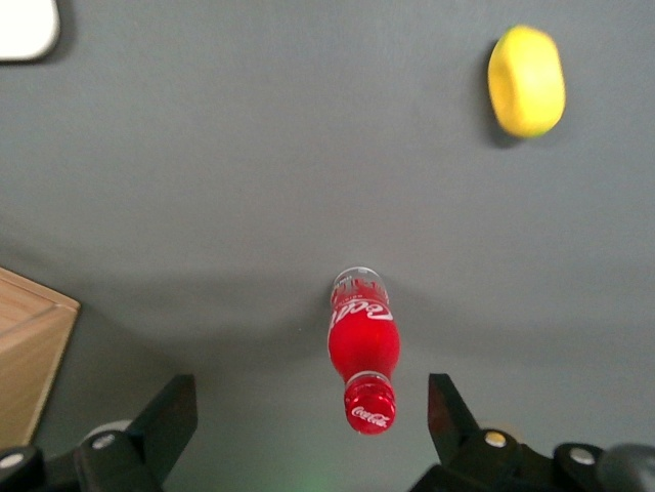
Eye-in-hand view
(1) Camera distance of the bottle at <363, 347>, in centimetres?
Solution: ~24.3 centimetres
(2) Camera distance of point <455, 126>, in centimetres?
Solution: ~34.8 centimetres
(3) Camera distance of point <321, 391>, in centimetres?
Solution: ~41.2 centimetres
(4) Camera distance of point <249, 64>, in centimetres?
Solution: ~33.5 centimetres
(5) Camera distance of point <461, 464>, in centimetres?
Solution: ~8.5 centimetres
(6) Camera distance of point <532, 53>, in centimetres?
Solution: ~29.6 centimetres
